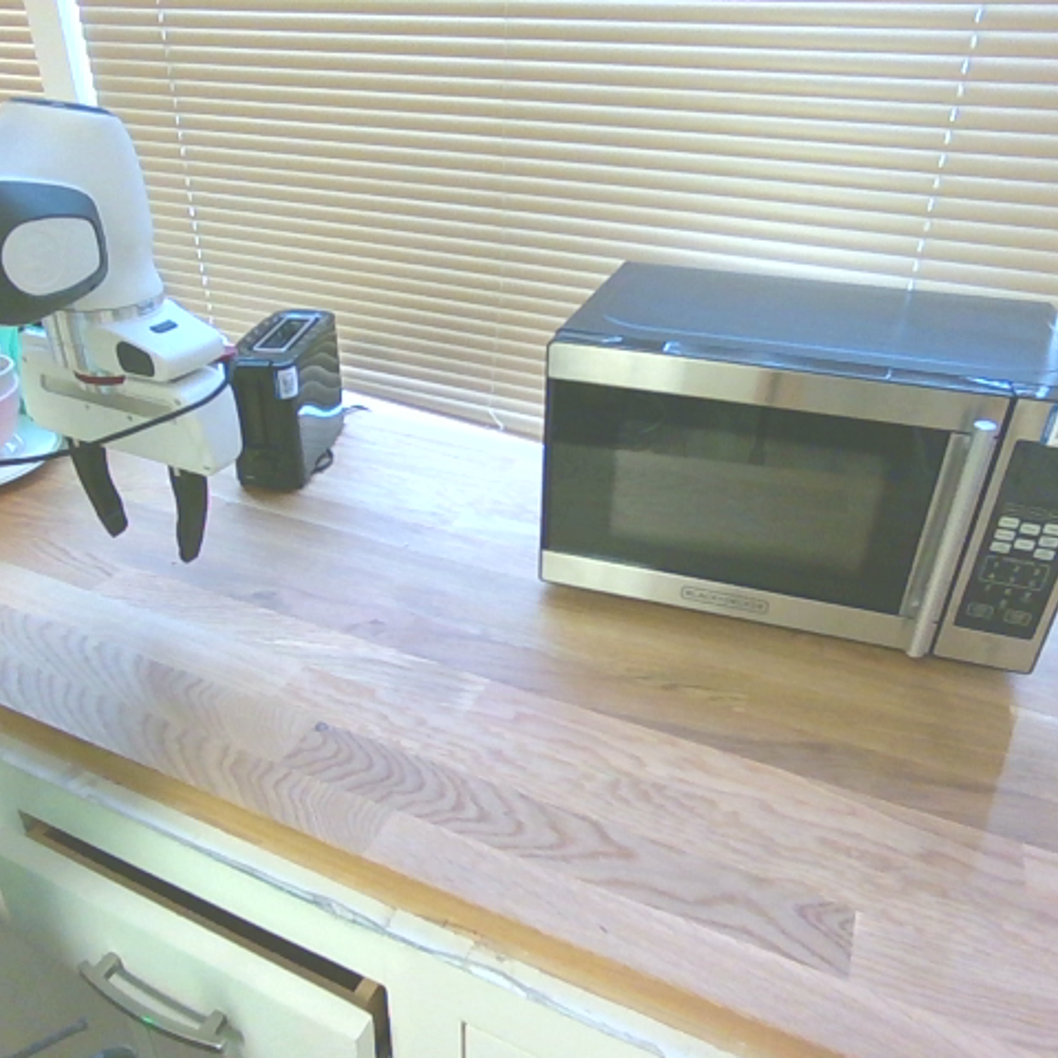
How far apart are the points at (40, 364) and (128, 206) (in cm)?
16.9
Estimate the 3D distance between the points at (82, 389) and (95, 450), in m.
0.063
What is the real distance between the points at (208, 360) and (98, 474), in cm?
17.5
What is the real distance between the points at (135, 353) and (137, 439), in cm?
8.7
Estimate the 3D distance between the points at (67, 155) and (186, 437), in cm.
19.9
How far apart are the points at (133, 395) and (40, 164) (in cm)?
17.3
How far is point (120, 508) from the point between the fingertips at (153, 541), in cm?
4.4
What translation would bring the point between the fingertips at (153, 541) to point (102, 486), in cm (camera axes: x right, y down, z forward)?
-3.7, -4.7, -1.5
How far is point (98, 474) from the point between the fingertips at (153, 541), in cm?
7.1
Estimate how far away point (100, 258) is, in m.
0.570
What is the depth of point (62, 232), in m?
0.539
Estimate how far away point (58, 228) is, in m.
0.536
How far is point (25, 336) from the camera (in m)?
0.703
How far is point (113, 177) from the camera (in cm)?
58.1
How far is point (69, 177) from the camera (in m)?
0.555
